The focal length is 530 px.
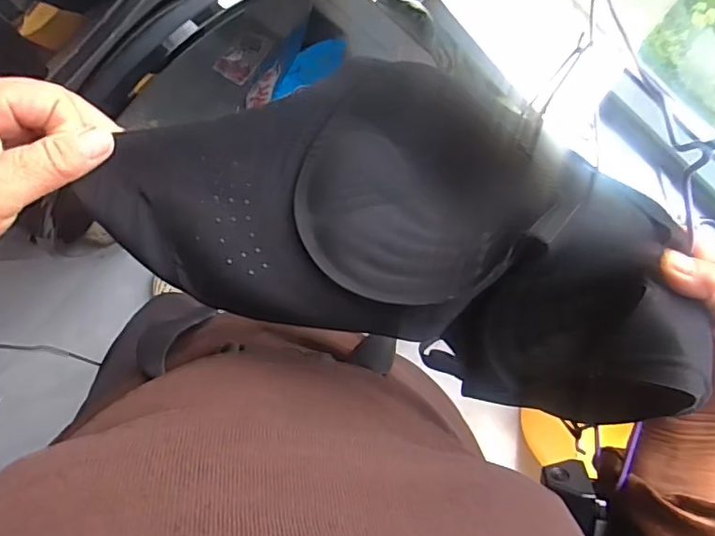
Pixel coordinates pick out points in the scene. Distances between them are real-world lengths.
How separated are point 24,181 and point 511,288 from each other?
8.86 inches

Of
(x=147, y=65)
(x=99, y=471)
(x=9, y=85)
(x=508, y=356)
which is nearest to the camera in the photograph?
(x=99, y=471)

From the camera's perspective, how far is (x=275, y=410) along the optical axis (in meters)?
0.274

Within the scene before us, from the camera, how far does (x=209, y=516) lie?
0.613 feet

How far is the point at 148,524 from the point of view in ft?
0.600

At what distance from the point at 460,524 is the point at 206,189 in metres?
0.200

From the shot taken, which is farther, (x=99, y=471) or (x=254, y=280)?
(x=254, y=280)

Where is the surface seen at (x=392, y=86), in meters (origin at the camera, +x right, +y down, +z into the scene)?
(0.019, -0.098, 0.283)

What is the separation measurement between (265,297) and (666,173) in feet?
2.638

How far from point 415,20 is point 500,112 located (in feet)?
1.992

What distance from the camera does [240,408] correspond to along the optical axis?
0.879ft

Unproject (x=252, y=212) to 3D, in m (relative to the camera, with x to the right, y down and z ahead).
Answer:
(-0.055, -0.030, 0.281)

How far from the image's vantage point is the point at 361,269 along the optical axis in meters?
0.265

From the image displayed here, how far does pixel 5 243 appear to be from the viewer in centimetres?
71.3

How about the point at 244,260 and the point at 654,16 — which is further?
the point at 654,16

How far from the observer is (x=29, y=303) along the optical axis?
127.8 cm

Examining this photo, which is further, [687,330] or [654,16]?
[654,16]

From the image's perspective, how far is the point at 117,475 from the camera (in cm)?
19.9

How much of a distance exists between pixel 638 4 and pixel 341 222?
29.95 inches

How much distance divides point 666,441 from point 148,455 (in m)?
0.276

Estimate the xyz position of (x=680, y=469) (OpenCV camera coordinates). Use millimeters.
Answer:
(186, 116, 295)

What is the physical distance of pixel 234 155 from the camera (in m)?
0.284

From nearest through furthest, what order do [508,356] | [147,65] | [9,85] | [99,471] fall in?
1. [99,471]
2. [9,85]
3. [508,356]
4. [147,65]
